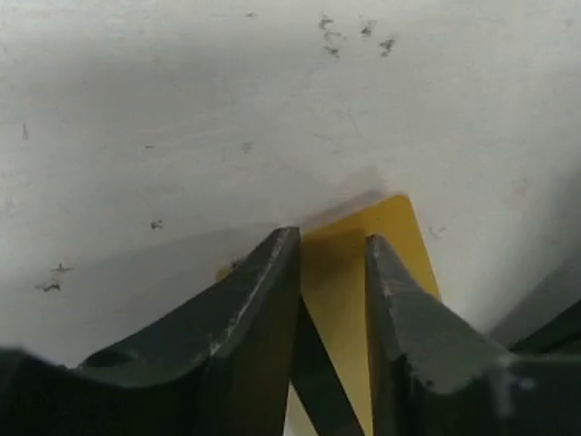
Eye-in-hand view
Query: which is deeper the surface at <445, 232> or the surface at <69, 171>
Result: the surface at <445, 232>
Query: Tell me how far into the scene the surface at <333, 251> sits, measured from the camera. Round it. Say it as you would aloud.
Result: seven inches
Query: Checking: how far is the surface at <333, 251> from the surface at <69, 171>? Round it. Say it as you would aloud.
Result: three inches
